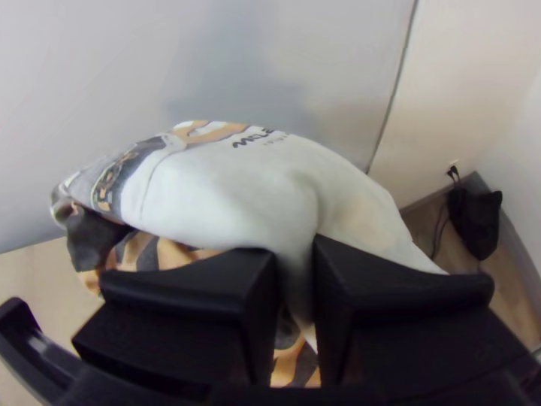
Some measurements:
> Guess how far the surface at (408, 197) is from the lens.
Approximately 1.037 meters.
> distance camera the surface at (320, 52)
That's 0.335 meters.
> From the viewpoint of this shot, is the surface at (409, 87) under 0.2 meters away? True or false?
False
> Need depth of the surface at (474, 172) from the camera.
I'd say 1.184 meters.
> the depth at the surface at (486, 153)?
About 1.015 meters from the camera.
